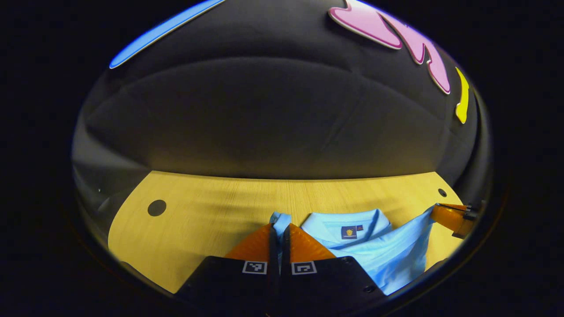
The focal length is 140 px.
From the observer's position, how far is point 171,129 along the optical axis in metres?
0.177

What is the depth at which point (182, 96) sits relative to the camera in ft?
0.456

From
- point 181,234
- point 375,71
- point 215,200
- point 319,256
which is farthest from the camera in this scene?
point 215,200

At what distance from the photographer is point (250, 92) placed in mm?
150

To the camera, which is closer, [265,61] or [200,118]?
[265,61]

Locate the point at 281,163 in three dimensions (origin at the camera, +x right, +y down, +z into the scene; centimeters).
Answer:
(0.0, 0.4, 24.9)

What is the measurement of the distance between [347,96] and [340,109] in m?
0.024

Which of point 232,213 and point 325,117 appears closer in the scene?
point 325,117

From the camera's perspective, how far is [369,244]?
0.151 m

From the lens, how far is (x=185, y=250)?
0.445ft

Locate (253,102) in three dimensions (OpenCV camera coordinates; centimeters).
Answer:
(-3.5, -8.3, 16.1)

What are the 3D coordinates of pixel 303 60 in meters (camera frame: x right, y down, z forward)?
(0.025, -0.130, 0.120)

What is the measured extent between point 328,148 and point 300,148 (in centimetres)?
4.7

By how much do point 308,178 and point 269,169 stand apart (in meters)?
0.089

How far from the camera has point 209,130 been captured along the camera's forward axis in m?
0.188

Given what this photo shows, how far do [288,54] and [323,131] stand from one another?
0.131m

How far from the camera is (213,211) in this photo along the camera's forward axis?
0.218 meters

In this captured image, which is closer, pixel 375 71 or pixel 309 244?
pixel 309 244

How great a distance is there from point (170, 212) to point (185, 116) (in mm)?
205

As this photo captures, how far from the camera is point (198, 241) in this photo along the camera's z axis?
15.9 centimetres

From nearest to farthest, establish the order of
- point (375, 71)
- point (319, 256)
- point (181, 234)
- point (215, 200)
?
1. point (319, 256)
2. point (375, 71)
3. point (181, 234)
4. point (215, 200)

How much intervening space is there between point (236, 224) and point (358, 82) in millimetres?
299

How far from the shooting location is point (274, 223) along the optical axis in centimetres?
12.9
